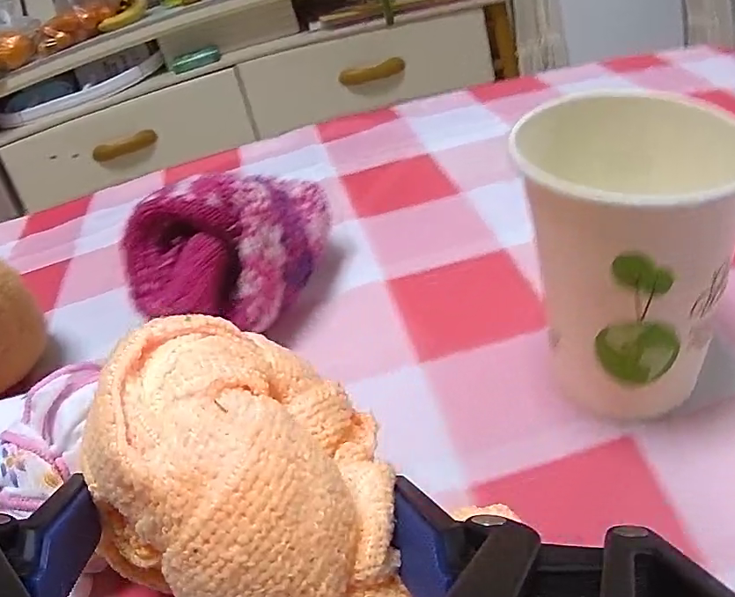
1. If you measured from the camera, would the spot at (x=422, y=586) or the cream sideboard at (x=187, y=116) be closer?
the spot at (x=422, y=586)
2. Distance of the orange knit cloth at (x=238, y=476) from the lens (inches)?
4.3 inches
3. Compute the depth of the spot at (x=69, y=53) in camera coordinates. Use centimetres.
117.1 centimetres
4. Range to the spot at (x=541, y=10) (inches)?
49.9 inches
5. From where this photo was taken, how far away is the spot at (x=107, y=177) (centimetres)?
130.5 centimetres
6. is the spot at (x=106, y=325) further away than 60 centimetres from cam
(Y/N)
N
